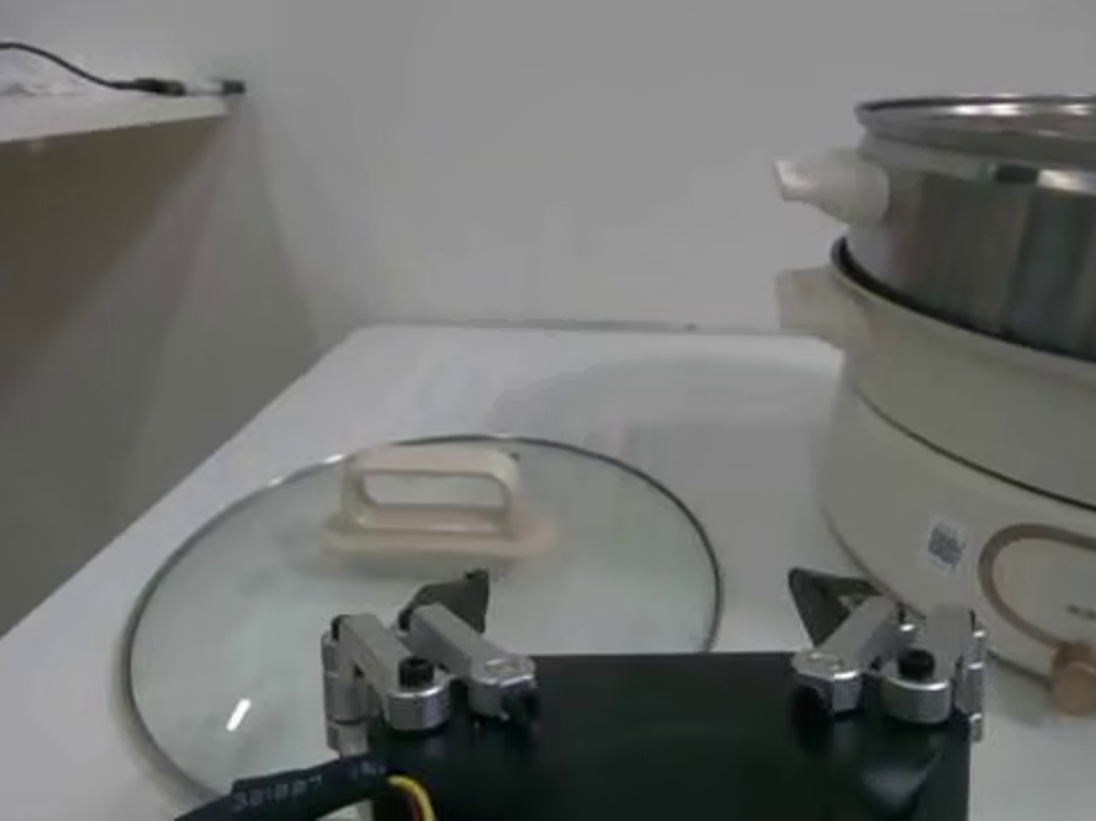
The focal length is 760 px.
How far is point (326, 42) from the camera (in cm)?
63.6
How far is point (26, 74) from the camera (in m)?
0.631
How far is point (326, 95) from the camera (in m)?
0.654
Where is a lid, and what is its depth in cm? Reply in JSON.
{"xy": [384, 521], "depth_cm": 37.1}
